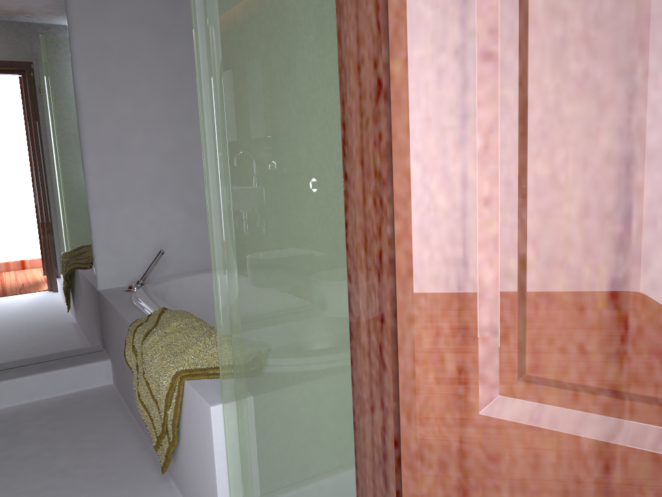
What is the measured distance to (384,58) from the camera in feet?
1.91

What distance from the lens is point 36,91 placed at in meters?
2.74

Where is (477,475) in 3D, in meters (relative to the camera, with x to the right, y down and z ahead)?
(0.14, 0.22, 0.55)

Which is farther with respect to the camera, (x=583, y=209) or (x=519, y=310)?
(x=519, y=310)

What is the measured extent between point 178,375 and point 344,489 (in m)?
0.81

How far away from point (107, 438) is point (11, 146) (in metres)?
1.44

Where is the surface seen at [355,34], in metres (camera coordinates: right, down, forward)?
(0.03, -0.23, 0.62)

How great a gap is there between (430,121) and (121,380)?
2513 millimetres

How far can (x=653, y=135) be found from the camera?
0.43 m

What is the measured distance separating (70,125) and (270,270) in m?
2.09

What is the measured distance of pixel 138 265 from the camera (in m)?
3.09

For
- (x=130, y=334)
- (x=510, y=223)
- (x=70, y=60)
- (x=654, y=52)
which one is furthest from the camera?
(x=70, y=60)

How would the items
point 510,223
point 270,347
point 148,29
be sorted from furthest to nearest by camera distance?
1. point 148,29
2. point 270,347
3. point 510,223

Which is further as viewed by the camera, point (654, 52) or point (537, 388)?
point (537, 388)

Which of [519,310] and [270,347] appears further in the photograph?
[270,347]

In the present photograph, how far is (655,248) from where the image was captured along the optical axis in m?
0.44

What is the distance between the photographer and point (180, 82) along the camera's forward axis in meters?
3.10

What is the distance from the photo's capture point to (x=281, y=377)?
1221 mm

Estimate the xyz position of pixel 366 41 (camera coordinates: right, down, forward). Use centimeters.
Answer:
(4, -22, 60)

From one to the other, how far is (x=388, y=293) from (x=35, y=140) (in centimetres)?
266

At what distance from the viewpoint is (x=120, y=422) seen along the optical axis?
2.46 m

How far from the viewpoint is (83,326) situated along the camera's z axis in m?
2.96

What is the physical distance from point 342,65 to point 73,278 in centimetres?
260
